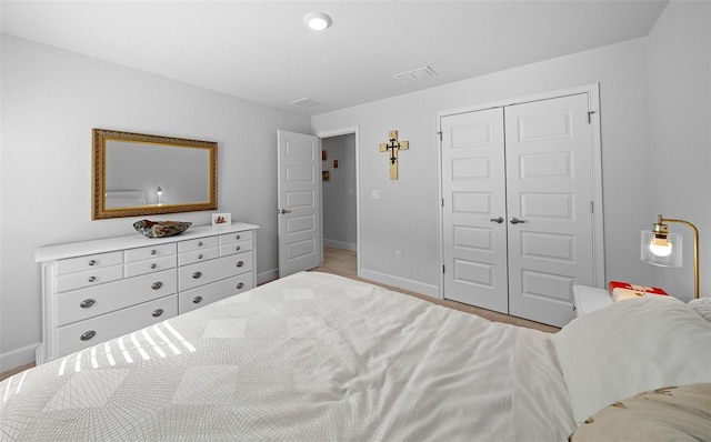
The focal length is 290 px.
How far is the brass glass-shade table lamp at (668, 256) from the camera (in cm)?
135.1
